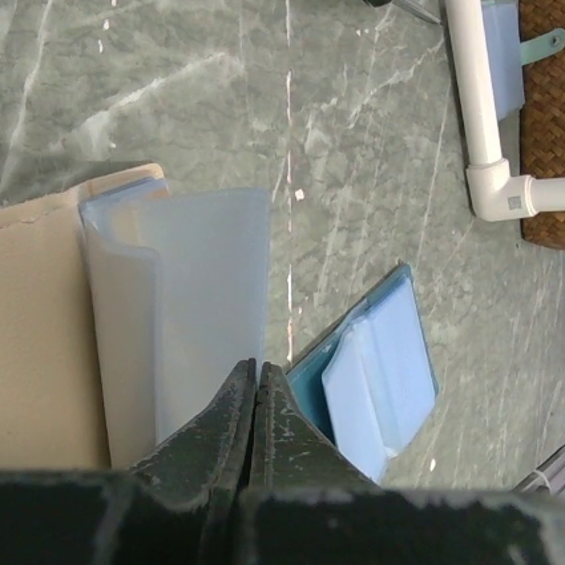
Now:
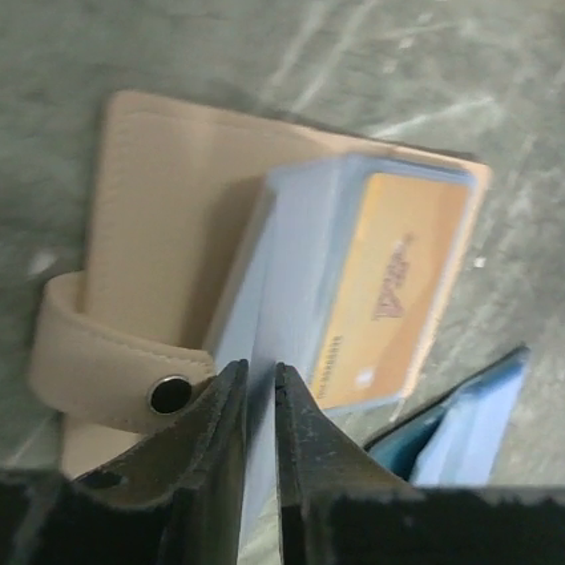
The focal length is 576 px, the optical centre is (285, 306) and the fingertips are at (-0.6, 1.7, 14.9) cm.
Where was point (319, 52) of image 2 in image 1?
[21, 48]
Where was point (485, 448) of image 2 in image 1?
[410, 366]
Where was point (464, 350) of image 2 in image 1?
[333, 278]
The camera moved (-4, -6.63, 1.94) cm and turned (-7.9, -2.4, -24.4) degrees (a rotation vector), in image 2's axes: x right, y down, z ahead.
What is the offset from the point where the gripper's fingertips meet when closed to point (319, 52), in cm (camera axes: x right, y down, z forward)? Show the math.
Same point in image 1: (21, 48)
Lens distortion: small
Corrected for the turn = (21, 48) rotated by (7.9, 2.4, 24.4) degrees = (183, -138)
Shift in y = -138 - 52 = -190 px
Pixels from centre = -138 - 306 = -444 px
Depth = (focal length · move down - pixels from centre · move ahead) / shift = (576 · (-6.63) - (-444) · 1.94) / (-190) = (-3818.88 - (-861.36)) / (-190) = -2957.52 / (-190) = 15.6 cm
Right of the camera = (x - centre x) · depth / focal length = (319 - 285) · 15.6 / 576 = 0.9 cm
Down from the camera = (y - centre y) · depth / focal length = (52 - 306) · 15.6 / 576 = -6.9 cm
Offset = (right, down, depth) - fingertips = (0.9, -6.9, 15.6) - (-0.6, 1.7, 14.9) = (1.5, -8.6, 0.7) cm
Is that point where the fingertips would close? no
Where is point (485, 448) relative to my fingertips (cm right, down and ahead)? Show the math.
Same point in image 1: (410, 366)
Lens distortion: small
Corrected for the turn = (410, 366) rotated by (7.9, 2.4, 24.4) degrees = (414, 340)
Shift in y = 340 - 448 = -108 px
Pixels from centre = 340 - 306 = 34 px
Depth = (focal length · move down - pixels from centre · move ahead) / shift = (576 · (-6.63) - 34 · 1.94) / (-108) = (-3818.88 - 65.96) / (-108) = -3884.84 / (-108) = 36.0 cm
Right of the camera = (x - centre x) · depth / focal length = (485 - 285) · 36.0 / 576 = 12.5 cm
Down from the camera = (y - centre y) · depth / focal length = (448 - 306) · 36.0 / 576 = 8.9 cm
Offset = (right, down, depth) - fingertips = (12.5, 8.9, 36.0) - (-0.6, 1.7, 14.9) = (13.1, 7.2, 21.1) cm
Is that point where the fingertips would close? no
